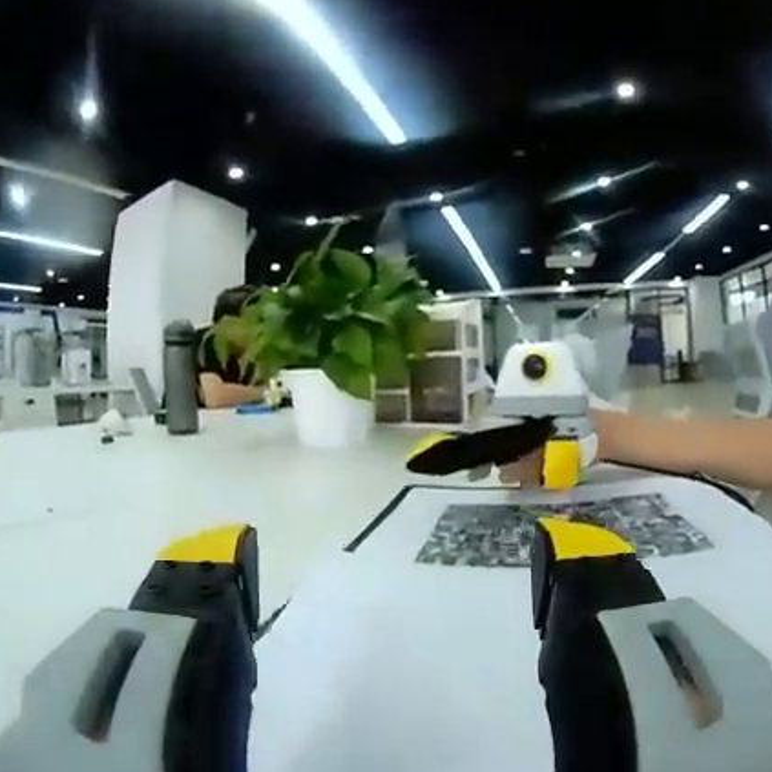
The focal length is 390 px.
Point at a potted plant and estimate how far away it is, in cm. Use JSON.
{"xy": [340, 331], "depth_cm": 56.0}
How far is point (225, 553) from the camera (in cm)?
8.6
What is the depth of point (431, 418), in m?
0.754
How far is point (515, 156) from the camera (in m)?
3.341
